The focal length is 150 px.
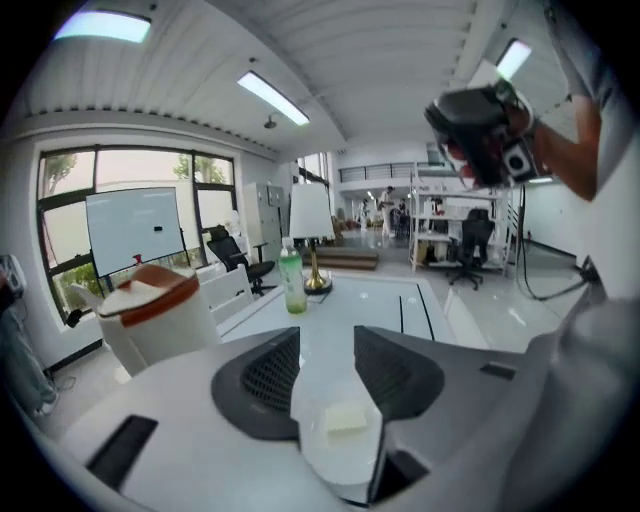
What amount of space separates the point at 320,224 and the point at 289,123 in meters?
3.095

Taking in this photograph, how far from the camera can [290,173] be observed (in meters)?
4.358

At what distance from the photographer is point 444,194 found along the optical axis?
2.054 meters

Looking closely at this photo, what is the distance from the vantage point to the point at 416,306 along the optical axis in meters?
0.400

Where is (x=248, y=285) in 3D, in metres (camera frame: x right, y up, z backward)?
(-0.388, -0.141, -0.728)

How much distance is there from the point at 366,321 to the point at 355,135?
12.483 feet

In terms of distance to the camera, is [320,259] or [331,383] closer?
[331,383]

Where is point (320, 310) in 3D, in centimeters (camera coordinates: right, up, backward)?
(-1.1, -15.5, -43.7)

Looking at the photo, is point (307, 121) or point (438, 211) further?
point (438, 211)

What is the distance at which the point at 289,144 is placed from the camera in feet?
10.425

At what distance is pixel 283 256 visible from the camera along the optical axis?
385 mm

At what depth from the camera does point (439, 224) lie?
2805 mm

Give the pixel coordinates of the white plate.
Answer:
(331, 456)

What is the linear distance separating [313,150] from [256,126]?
1446 mm

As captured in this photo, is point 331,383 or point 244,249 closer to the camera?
point 331,383

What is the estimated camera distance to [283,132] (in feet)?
8.494

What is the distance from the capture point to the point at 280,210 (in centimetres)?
343.5

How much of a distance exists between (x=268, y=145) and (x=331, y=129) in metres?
1.643
